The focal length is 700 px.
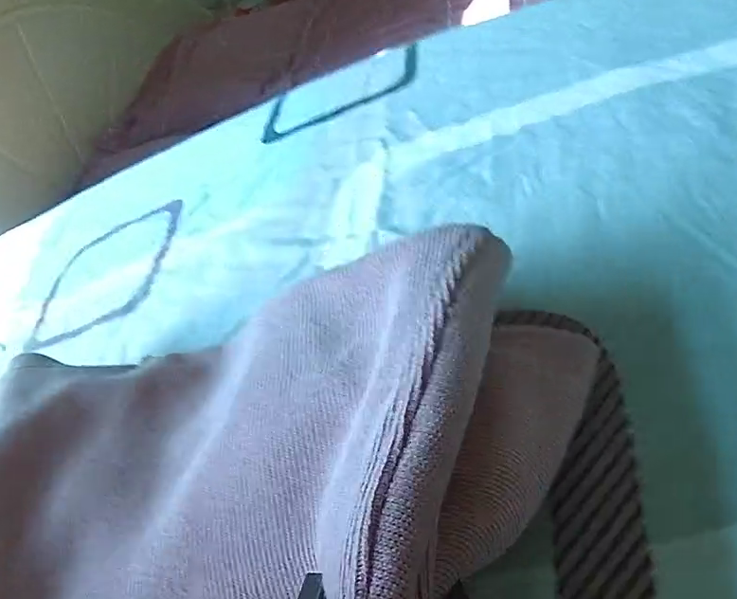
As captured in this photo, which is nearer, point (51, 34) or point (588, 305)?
point (588, 305)

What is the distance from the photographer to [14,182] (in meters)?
1.218

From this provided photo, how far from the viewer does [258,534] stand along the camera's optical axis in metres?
0.153

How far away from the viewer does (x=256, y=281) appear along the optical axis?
324 mm

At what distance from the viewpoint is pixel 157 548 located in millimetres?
165

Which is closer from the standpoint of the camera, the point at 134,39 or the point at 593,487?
the point at 593,487

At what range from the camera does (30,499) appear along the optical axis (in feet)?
0.646

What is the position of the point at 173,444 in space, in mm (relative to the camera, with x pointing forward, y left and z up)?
(197, 57, -41)

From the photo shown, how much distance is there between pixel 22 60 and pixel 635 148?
1.412 meters

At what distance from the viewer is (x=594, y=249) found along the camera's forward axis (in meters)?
0.240

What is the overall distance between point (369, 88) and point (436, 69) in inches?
1.76

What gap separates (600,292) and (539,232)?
0.043 meters

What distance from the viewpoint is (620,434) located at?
0.595 feet

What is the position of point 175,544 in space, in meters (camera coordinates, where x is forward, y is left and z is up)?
(0.163, 0.048, -0.059)

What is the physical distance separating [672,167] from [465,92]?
0.141 metres

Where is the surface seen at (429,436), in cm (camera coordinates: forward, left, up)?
(12.2, -1.1, -2.4)

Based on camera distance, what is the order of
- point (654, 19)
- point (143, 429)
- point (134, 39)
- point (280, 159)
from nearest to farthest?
1. point (143, 429)
2. point (654, 19)
3. point (280, 159)
4. point (134, 39)

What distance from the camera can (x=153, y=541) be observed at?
0.548 ft

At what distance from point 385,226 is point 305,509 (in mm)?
175

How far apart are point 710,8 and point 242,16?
1.714 m

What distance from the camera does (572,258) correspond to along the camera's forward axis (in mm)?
241

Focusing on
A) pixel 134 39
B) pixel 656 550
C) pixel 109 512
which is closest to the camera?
pixel 656 550

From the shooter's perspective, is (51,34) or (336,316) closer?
(336,316)
